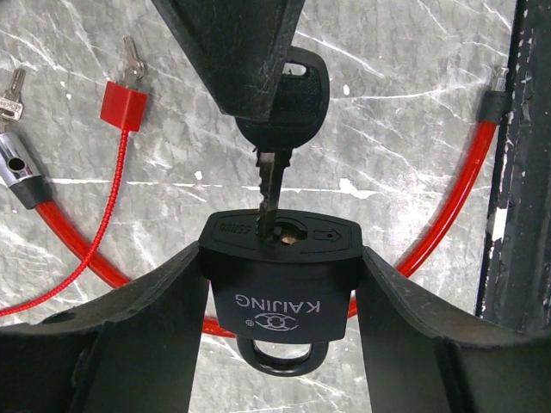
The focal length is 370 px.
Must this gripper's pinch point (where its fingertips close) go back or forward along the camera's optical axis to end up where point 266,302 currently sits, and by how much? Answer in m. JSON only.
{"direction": "back", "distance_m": 0.018}

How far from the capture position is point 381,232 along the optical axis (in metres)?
0.324

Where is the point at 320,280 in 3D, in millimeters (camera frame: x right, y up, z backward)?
(15, -24, -123)

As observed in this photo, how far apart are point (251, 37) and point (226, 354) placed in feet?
1.055

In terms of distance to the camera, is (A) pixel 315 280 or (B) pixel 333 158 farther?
(B) pixel 333 158

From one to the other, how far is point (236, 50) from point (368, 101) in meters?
0.243

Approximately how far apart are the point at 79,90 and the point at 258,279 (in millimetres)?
271

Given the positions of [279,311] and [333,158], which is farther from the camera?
[333,158]

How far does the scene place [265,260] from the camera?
0.120 m

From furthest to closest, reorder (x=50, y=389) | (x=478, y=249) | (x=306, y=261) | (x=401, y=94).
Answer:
(x=478, y=249)
(x=401, y=94)
(x=306, y=261)
(x=50, y=389)

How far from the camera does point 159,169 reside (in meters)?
0.322

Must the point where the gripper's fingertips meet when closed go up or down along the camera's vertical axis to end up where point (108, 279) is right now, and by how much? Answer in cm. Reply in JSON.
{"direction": "down", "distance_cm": 4.5}

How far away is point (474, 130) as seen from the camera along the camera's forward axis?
306mm

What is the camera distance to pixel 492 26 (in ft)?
0.955

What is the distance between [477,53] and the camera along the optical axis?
295mm

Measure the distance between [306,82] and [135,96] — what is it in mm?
223

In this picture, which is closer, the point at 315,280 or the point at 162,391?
the point at 162,391

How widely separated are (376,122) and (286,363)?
0.218 metres

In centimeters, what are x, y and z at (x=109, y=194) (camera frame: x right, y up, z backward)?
(-14.1, 1.1, -32.7)

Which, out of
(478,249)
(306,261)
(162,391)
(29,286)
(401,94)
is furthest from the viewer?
(29,286)

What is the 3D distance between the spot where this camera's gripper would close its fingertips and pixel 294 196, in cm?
17.5

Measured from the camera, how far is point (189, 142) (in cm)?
31.7

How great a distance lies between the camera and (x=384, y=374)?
9.2 cm

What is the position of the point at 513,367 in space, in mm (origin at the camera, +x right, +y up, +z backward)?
(28, -19, -41)

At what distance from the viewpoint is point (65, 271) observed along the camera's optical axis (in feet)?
1.119

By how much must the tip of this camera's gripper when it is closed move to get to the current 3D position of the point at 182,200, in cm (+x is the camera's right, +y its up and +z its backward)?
(-8.4, 2.4, -17.7)

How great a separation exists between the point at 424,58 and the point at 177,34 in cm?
27.1
